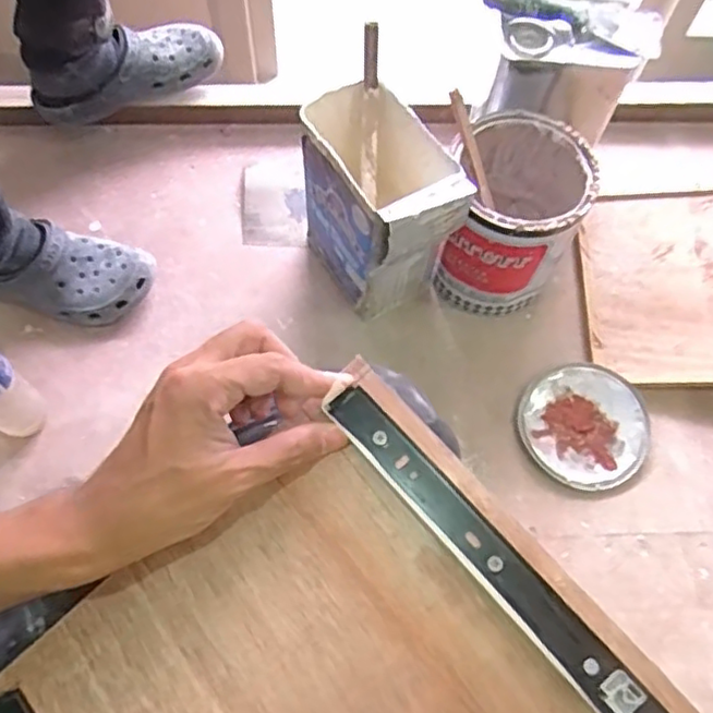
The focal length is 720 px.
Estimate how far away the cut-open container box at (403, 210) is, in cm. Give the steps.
Edge pixels: (310, 102), (431, 277)
Actual span ≈ 24.6 cm
Span in pixels = √((431 − 310)² + (277 − 102)²) = 213 px
Depth = focal length × actual span ÷ span in pixels = 720 × 24.6 ÷ 213 = 83.2 cm
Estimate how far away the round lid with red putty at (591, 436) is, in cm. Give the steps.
Edge pixels: (516, 428), (650, 428)
Actual span ≈ 15.8 cm
Span in pixels = 650 − 516 = 134 px
Depth = focal length × actual span ÷ span in pixels = 720 × 15.8 ÷ 134 = 84.9 cm
